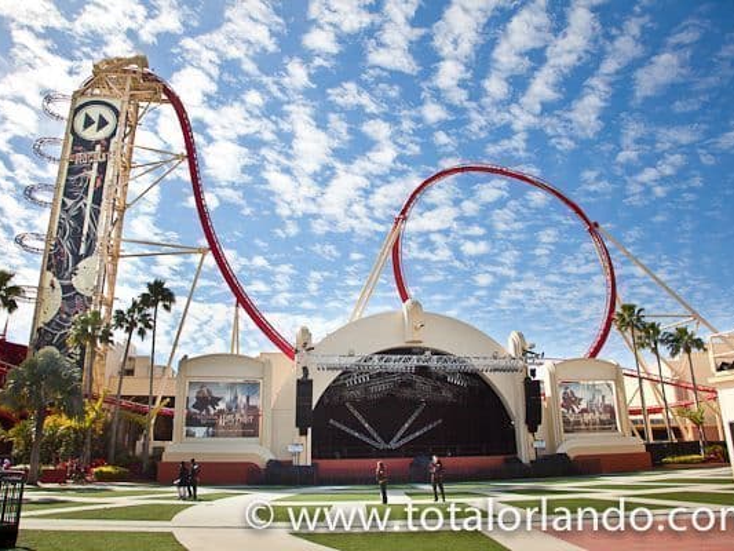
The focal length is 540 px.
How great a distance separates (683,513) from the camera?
13407 mm

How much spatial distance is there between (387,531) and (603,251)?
38.1 m

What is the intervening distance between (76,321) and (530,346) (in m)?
30.4

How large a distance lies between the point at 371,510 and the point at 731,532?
8770 millimetres

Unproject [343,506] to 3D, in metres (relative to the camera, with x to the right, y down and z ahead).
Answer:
(-0.73, 7.22, 16.73)

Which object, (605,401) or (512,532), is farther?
(605,401)

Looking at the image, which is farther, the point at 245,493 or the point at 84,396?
the point at 84,396

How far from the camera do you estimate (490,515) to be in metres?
13.8

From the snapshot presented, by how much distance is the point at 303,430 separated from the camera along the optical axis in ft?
103

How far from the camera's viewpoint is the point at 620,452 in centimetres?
3466

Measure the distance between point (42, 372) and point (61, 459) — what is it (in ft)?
23.1

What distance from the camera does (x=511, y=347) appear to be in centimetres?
3766

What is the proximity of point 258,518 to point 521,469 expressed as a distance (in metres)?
21.2

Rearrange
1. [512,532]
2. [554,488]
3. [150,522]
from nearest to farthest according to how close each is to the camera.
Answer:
[512,532] < [150,522] < [554,488]

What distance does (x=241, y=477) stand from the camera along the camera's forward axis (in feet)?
97.1

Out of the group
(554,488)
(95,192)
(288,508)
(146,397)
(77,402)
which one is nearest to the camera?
(288,508)

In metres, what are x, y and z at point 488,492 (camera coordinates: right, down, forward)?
(4.70, 8.42, 20.78)

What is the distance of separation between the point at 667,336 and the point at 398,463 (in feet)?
90.7

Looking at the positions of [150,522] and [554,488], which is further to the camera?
[554,488]

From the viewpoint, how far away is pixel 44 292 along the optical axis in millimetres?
40411

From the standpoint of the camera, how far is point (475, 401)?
3698 cm

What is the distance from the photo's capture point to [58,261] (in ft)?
135

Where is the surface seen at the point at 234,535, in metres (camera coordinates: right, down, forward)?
(-2.91, 5.72, 11.75)
